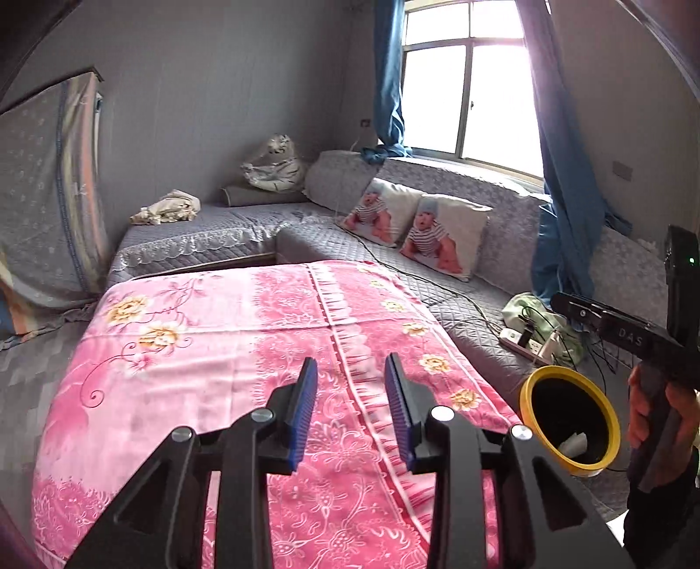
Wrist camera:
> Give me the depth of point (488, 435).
71 millimetres
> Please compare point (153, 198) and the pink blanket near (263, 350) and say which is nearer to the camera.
The pink blanket near (263, 350)
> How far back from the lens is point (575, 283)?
771 millimetres
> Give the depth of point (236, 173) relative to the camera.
2021 millimetres
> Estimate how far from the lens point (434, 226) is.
1204 millimetres
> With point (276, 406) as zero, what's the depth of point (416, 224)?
1209 millimetres
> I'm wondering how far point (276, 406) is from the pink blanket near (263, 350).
334 millimetres
